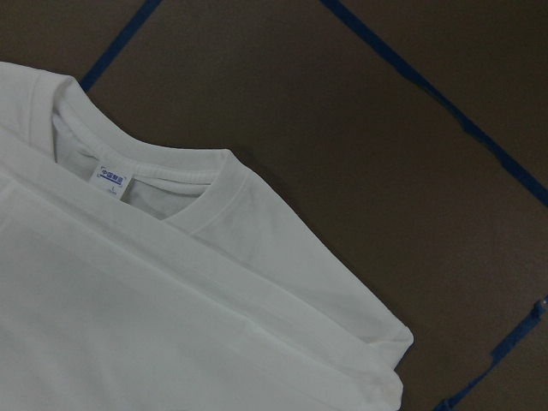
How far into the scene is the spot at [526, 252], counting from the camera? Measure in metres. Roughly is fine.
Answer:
about 0.31 metres
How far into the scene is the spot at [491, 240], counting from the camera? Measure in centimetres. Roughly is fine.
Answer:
about 31 centimetres
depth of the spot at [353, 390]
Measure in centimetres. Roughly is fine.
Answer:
about 31 centimetres
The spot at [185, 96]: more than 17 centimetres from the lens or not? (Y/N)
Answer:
Y
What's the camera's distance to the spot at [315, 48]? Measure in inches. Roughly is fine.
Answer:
about 12 inches
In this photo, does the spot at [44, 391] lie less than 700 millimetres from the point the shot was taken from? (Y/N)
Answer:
Y
